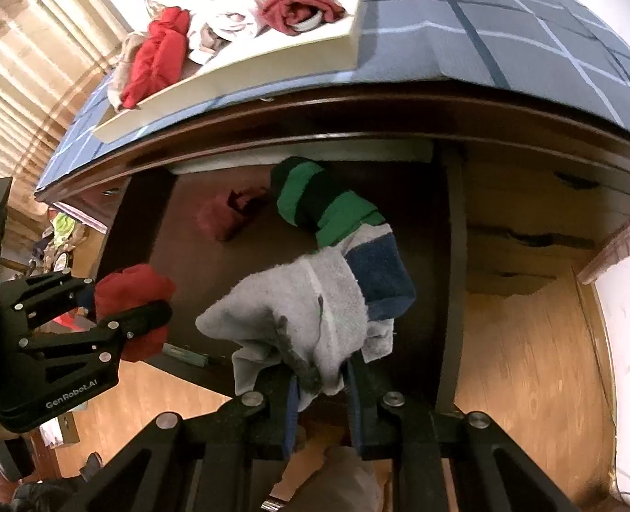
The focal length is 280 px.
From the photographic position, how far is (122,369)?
1004mm

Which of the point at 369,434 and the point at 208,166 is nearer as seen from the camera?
the point at 369,434

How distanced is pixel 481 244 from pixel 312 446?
27.08 inches

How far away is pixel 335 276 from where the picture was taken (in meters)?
0.097

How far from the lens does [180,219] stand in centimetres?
36.0

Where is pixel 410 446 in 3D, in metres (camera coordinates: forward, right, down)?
(0.052, 0.022, 0.044)

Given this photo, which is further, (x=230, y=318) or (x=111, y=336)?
(x=111, y=336)

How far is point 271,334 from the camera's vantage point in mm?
95

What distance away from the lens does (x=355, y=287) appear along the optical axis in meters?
0.096

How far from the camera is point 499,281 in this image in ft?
1.785

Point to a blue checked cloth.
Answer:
[498, 25]

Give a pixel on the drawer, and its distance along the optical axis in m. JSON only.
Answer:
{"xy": [407, 213], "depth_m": 0.261}

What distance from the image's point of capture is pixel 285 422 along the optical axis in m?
0.065

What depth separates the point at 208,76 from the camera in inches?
6.58

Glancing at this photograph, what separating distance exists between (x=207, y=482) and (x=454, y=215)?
0.203 m

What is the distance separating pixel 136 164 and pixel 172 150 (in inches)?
3.19

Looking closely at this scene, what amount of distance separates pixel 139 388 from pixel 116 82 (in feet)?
3.893

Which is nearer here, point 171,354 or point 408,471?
point 408,471

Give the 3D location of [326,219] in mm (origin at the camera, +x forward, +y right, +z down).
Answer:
(252, 10, -33)
